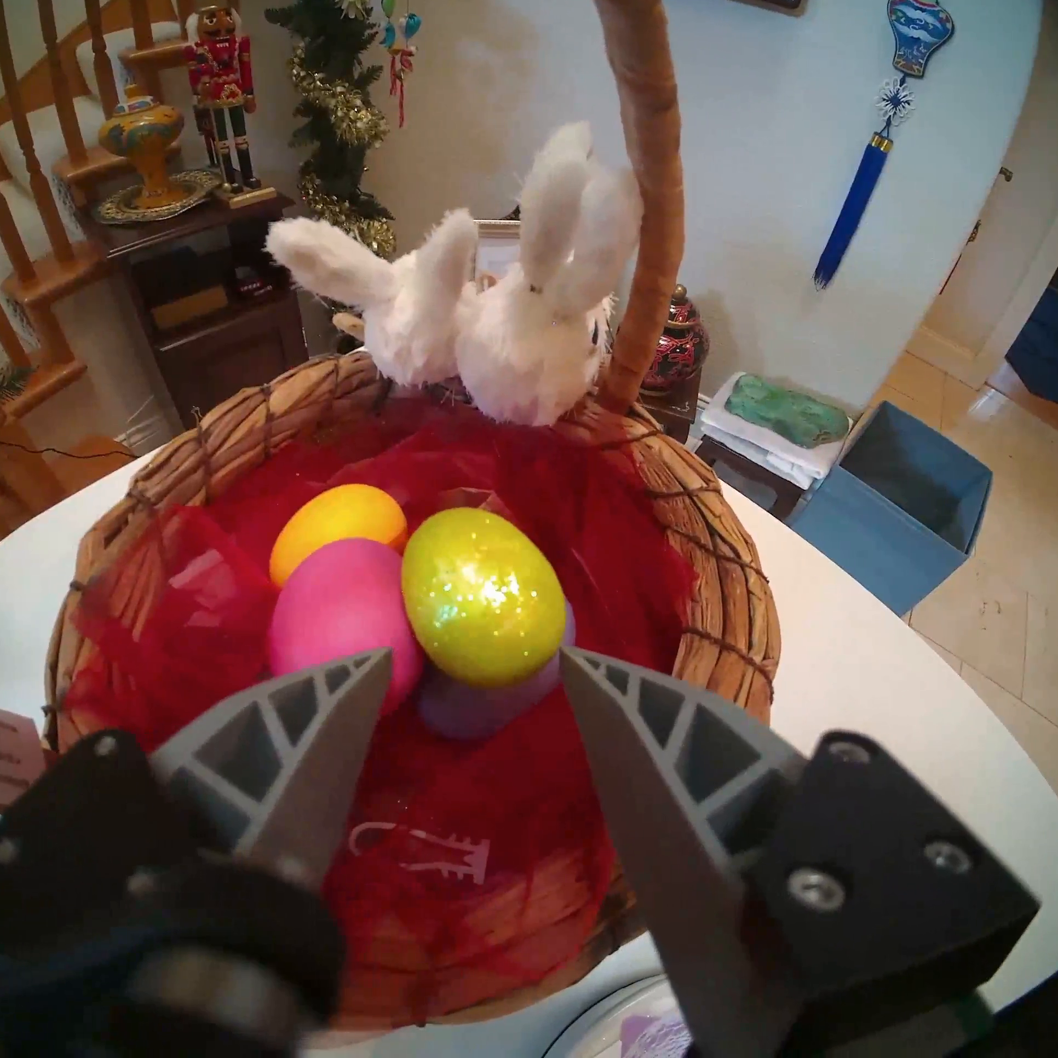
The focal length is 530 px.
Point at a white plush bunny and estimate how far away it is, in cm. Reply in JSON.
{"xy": [532, 346], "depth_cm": 18.5}
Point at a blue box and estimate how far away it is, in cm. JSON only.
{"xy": [873, 498], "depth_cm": 99.9}
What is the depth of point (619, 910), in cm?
10.4
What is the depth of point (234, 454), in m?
0.200
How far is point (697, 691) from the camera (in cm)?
9.3
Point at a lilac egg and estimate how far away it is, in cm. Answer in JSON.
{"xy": [459, 712], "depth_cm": 13.3}
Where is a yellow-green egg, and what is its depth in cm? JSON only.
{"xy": [483, 596], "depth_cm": 11.0}
